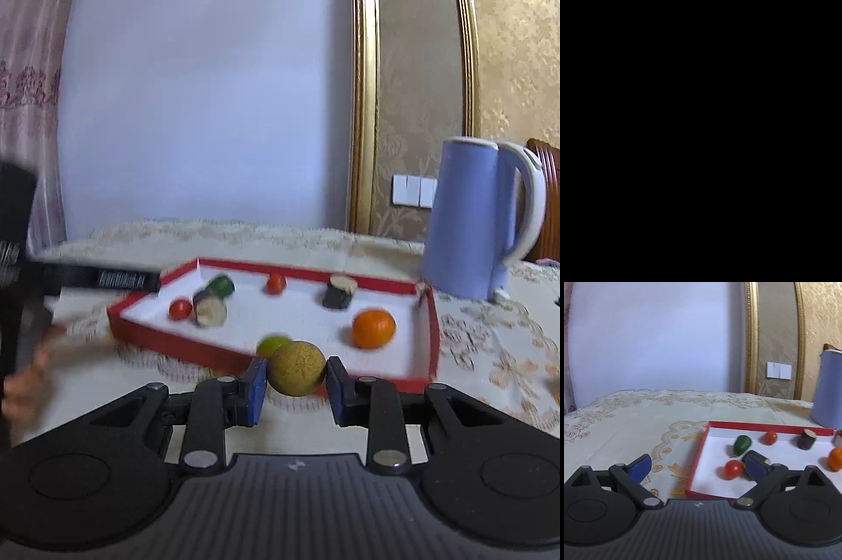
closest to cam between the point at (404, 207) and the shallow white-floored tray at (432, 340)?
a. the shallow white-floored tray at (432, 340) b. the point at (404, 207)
a. the shallow white-floored tray at (432, 340)
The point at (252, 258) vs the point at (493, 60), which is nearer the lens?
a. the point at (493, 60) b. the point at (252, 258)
b. the point at (252, 258)
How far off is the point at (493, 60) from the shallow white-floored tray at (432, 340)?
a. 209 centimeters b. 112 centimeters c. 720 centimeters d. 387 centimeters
b. 112 centimeters
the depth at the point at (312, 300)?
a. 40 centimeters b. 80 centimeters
a. 40 centimeters
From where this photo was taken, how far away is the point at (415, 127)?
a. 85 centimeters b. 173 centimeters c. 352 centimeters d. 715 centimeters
a. 85 centimeters
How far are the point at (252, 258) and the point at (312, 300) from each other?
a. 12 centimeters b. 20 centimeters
b. 20 centimeters
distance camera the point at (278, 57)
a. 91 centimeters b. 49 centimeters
a. 91 centimeters
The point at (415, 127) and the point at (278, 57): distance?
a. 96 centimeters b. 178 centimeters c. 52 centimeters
c. 52 centimeters
